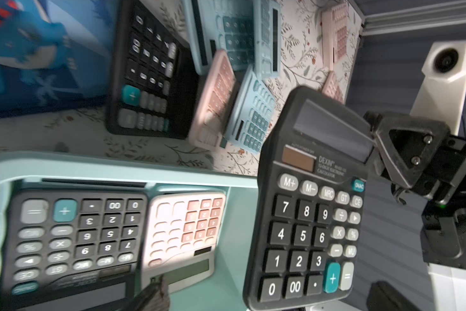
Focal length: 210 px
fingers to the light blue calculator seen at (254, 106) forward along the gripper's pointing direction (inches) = 12.9
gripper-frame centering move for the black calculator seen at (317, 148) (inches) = right 1.5, then up 1.2
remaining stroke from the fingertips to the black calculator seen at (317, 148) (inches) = 3.4
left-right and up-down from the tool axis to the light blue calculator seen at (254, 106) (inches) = left 0.8, then up 0.5
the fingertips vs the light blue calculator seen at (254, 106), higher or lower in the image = lower
